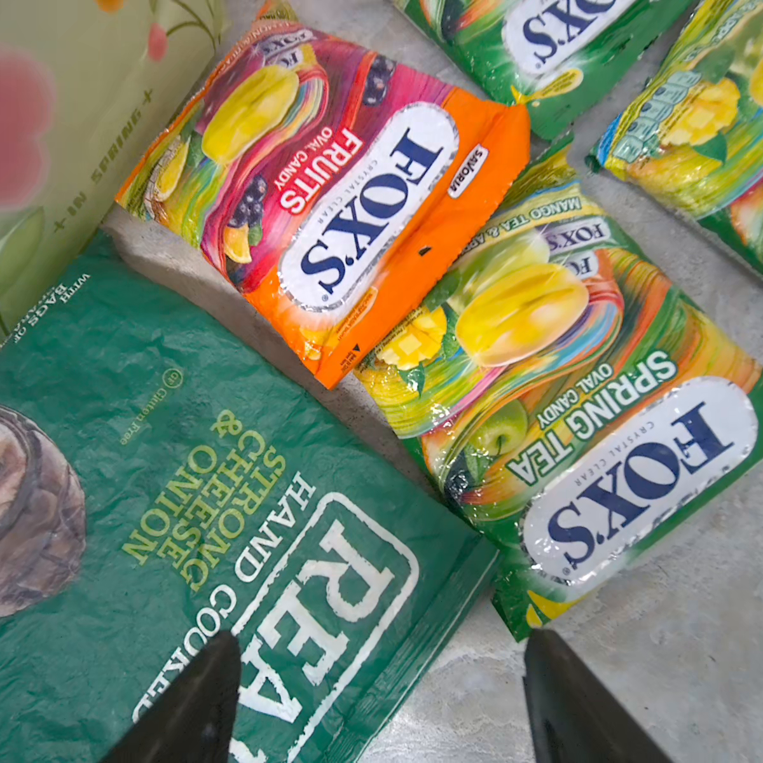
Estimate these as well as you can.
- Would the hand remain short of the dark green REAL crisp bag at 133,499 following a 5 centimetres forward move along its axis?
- yes
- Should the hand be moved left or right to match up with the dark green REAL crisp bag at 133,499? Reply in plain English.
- Relative to the gripper, the dark green REAL crisp bag at 133,499 is on the left.
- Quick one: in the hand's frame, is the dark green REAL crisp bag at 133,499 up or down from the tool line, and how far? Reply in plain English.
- The gripper's vertical error to the dark green REAL crisp bag at 133,499, expressed in its own frame, is 2.9 centimetres down.
